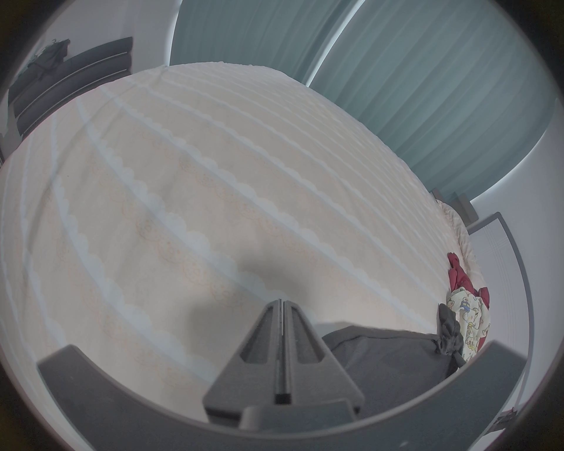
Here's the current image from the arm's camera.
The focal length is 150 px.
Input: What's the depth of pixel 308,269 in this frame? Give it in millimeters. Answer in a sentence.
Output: By my estimate, pixel 308,269 is 150 millimetres from the camera.
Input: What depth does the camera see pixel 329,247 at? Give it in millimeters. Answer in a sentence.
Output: The depth at pixel 329,247 is 175 millimetres.
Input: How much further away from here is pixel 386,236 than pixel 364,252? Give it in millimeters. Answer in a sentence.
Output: Depth-wise, pixel 386,236 exceeds pixel 364,252 by 46 millimetres.
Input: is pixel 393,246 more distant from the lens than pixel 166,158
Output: yes
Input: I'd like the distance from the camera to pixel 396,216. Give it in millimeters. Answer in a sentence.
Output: Pixel 396,216 appears at a camera distance of 304 millimetres.
